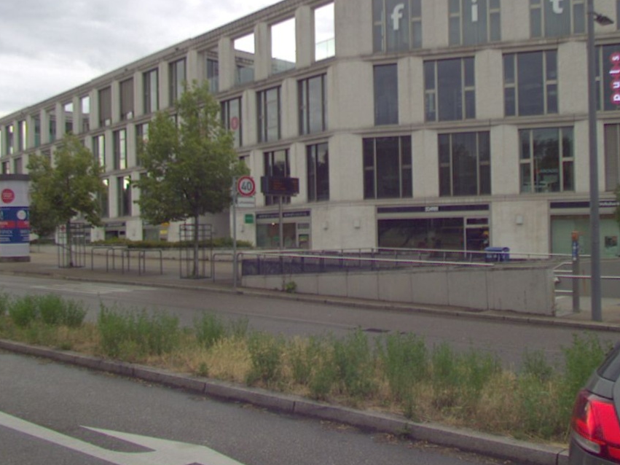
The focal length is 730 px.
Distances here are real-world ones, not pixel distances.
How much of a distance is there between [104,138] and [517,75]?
38758 millimetres

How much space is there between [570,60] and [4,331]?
1311 inches

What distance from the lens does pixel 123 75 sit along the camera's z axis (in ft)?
201

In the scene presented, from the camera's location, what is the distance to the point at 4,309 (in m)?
12.5

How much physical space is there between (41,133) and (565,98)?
56050 millimetres

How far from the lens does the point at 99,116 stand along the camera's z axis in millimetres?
65456

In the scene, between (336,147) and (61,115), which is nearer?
(336,147)

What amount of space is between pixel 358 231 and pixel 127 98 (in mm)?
29506

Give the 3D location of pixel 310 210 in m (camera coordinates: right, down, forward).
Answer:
(0.06, -1.22, 42.57)

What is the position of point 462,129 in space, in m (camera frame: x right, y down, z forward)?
(8.15, -5.37, 38.64)

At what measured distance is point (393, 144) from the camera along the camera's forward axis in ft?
134

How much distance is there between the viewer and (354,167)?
40.4 m

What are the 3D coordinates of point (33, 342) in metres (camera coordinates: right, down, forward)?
(-3.54, 1.37, 9.41)

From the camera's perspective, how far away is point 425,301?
55.7ft

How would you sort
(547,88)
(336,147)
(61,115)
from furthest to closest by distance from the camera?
(61,115) → (336,147) → (547,88)

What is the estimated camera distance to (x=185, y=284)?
23267 mm

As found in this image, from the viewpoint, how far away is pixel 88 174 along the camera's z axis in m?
30.6

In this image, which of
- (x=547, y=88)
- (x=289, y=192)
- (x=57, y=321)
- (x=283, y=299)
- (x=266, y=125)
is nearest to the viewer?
(x=57, y=321)

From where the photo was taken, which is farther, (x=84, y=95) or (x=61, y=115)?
(x=61, y=115)

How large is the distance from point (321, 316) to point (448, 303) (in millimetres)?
2989

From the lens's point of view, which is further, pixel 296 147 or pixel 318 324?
pixel 296 147

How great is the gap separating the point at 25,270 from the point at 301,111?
19485 mm

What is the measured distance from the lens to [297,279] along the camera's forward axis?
19.8m
